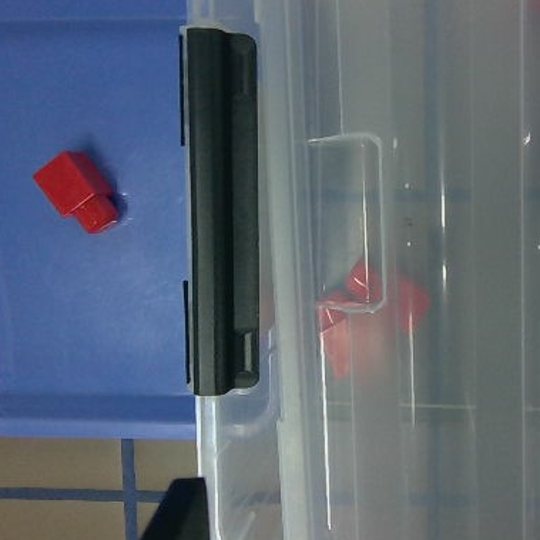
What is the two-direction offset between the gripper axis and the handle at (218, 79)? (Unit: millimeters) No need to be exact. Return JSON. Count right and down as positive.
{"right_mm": -77, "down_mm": -120}

